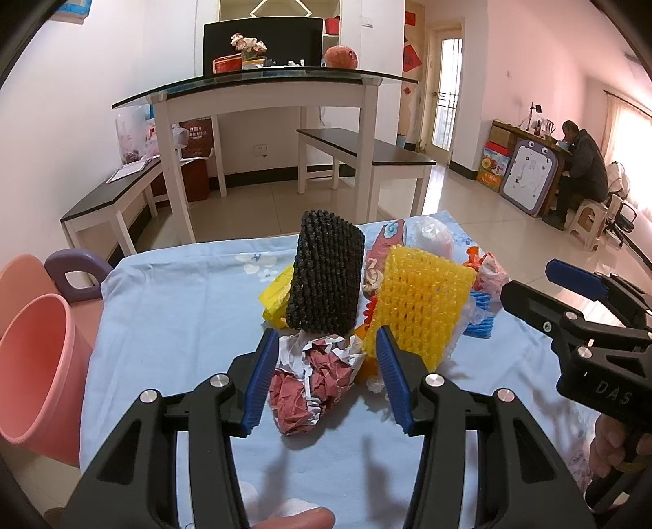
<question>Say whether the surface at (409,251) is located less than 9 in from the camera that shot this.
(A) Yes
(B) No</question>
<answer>(A)</answer>
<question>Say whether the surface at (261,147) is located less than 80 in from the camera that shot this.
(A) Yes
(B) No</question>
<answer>(A)</answer>
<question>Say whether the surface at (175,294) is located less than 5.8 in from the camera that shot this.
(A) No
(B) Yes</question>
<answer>(A)</answer>
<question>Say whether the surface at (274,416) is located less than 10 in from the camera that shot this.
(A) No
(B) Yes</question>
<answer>(B)</answer>
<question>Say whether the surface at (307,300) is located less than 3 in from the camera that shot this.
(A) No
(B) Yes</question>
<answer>(A)</answer>
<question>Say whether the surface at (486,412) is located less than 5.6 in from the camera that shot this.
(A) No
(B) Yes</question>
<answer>(B)</answer>
